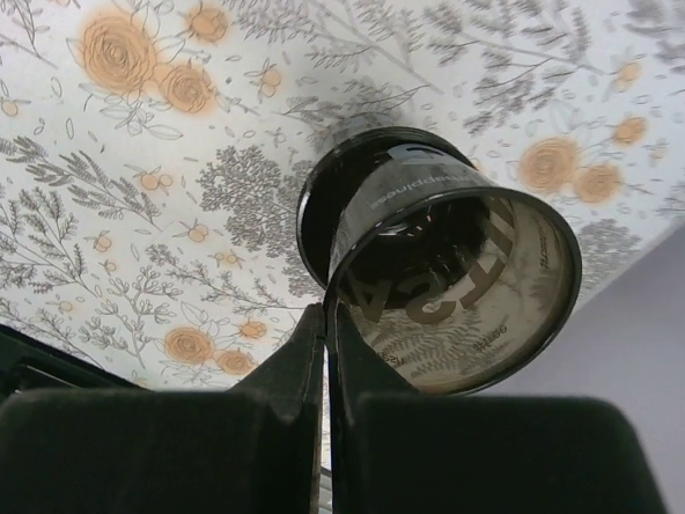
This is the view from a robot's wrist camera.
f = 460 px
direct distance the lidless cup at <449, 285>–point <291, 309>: 18 cm
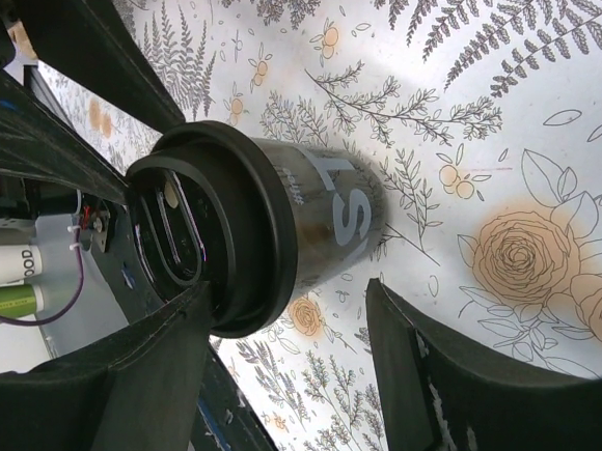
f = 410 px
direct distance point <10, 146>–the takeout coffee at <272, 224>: 10 cm
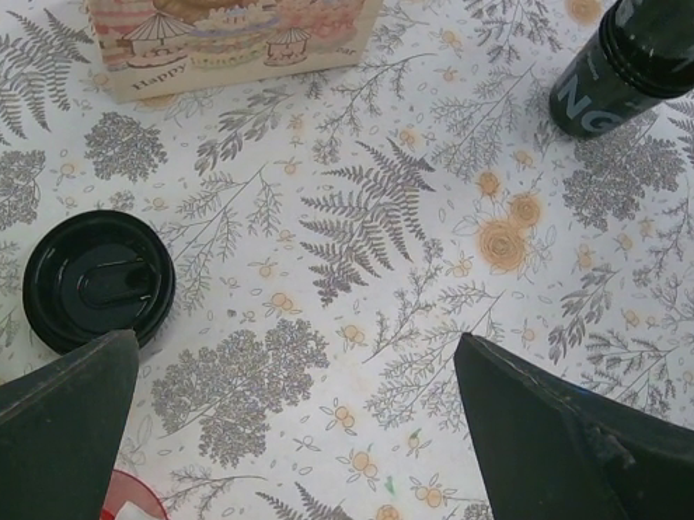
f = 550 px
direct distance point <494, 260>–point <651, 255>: 15 cm
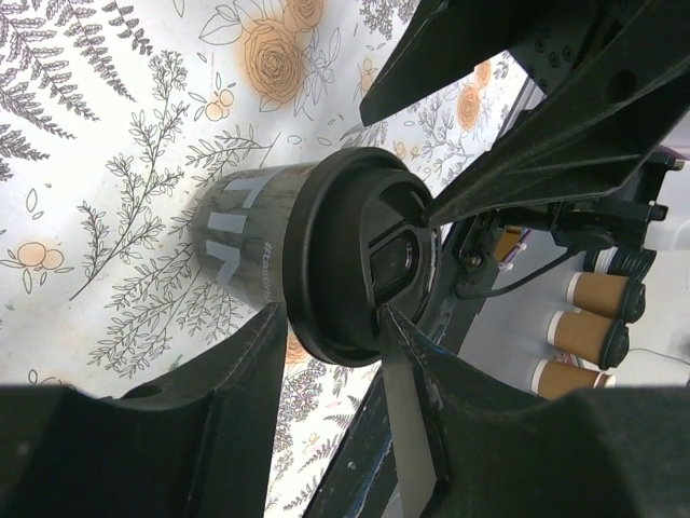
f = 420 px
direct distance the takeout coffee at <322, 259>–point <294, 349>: 16 cm
